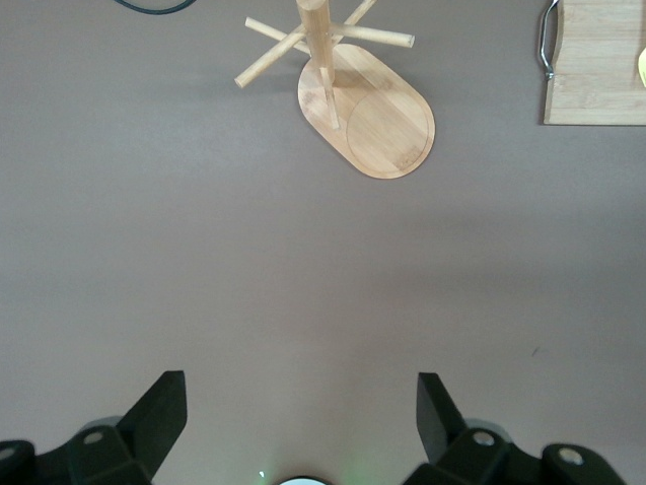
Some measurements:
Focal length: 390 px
Operator: What's the z-distance of the spot at pixel x=352, y=136 from the camera? (Unit: cm)
Robot: 57.5
Operator: depth from camera for the spot at pixel x=554, y=171
(Unit: cm)
Robot: 58.3
Operator: How far away from the viewer does the spot at pixel x=56, y=192 sit? (Unit: cm)
Robot: 61.8
